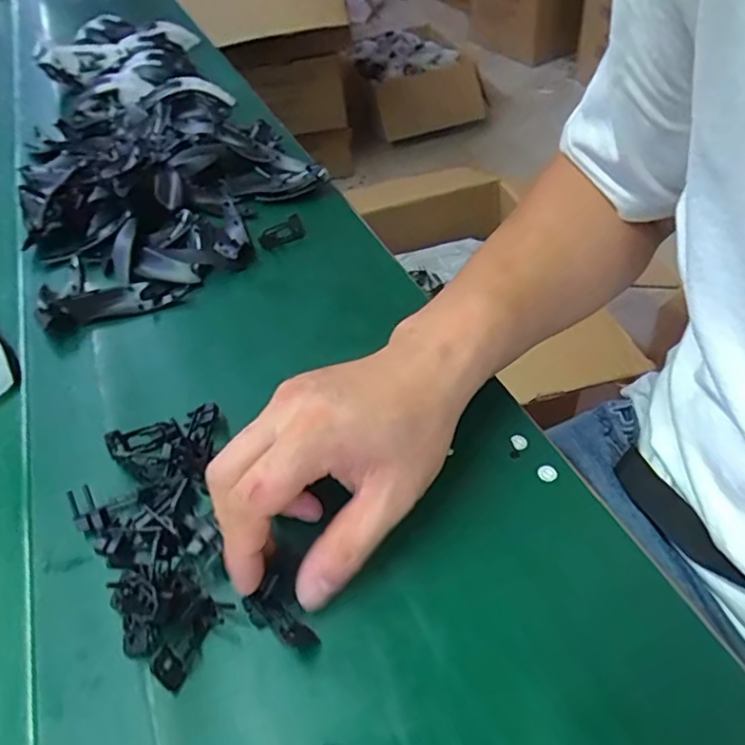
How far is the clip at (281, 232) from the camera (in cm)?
52.1
